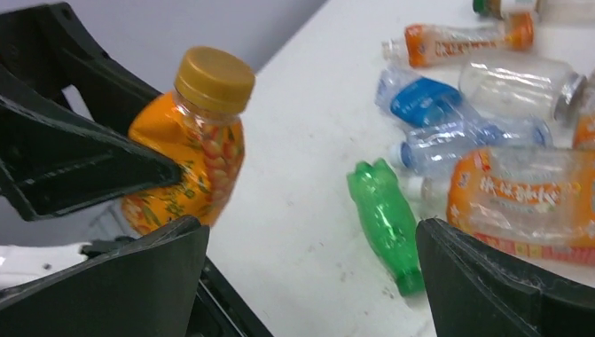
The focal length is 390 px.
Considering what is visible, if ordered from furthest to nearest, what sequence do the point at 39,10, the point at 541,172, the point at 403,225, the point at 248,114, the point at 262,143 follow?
1. the point at 248,114
2. the point at 262,143
3. the point at 403,225
4. the point at 541,172
5. the point at 39,10

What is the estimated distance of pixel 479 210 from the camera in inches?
14.17

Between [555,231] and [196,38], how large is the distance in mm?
635

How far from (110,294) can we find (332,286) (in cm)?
40.6

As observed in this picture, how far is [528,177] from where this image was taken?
36.3cm

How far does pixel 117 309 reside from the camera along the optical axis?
8.6cm

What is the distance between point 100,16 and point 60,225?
37.1 centimetres

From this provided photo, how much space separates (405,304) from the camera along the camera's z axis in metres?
0.41

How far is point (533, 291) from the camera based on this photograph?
7.3cm

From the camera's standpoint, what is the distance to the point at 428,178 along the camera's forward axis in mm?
447

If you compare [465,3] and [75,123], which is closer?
[75,123]

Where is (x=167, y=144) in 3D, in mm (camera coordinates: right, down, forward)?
(-71, -13, 215)

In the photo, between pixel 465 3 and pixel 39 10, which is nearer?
pixel 39 10

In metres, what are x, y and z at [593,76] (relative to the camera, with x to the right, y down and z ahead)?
(0.326, -0.101, 0.404)

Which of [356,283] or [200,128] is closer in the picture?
[200,128]

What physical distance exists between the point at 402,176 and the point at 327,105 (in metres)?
0.20

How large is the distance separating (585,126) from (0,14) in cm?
47.6

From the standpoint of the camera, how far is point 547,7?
506mm

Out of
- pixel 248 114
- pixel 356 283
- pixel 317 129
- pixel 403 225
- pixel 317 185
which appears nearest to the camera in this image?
pixel 403 225

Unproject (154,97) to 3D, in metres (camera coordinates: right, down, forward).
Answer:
(-0.094, -0.047, 0.260)

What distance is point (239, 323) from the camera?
0.49 m

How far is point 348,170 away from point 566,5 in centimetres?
36.5

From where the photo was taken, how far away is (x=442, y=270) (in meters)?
0.12
